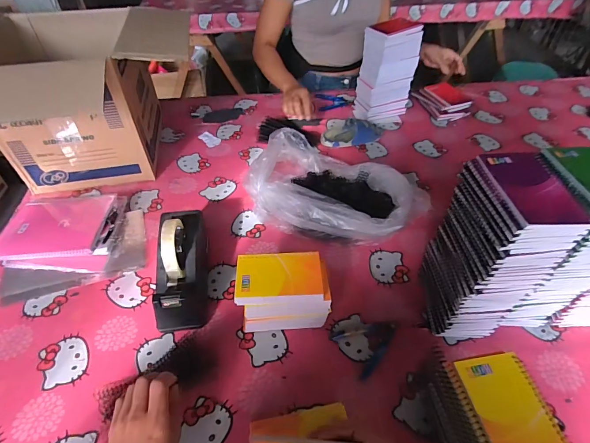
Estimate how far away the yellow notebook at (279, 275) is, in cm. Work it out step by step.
Edge pixels: (235, 280), (323, 276)
True size across the view ≈ 13.5 cm
Size in pixels = √((323 − 235)² + (280 − 276)²) = 88 px
Focal length ≈ 350 px
Distance from the camera = focal length × true size ÷ size in pixels = 350 × 13.5 ÷ 88 = 53.7 cm
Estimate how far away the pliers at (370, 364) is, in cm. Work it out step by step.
Edge pixels: (394, 324), (360, 380)
True size across the view ≈ 10.6 cm
Size in pixels = √((394 − 360)² + (380 − 324)²) = 66 px
Distance from the camera = focal length × true size ÷ size in pixels = 350 × 10.6 ÷ 66 = 56.2 cm
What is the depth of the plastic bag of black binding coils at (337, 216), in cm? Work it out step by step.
Edge pixels: (250, 165), (406, 225)
True size across the view ≈ 36.1 cm
Size in pixels = √((406 − 250)² + (225 − 165)²) = 167 px
Distance from the camera = focal length × true size ÷ size in pixels = 350 × 36.1 ÷ 167 = 75.7 cm
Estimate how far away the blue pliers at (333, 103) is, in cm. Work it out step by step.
Edge pixels: (315, 102), (353, 103)
True size across the view ≈ 12.2 cm
Size in pixels = √((353 − 315)² + (103 − 102)²) = 38 px
Distance from the camera = focal length × true size ÷ size in pixels = 350 × 12.2 ÷ 38 = 112.4 cm
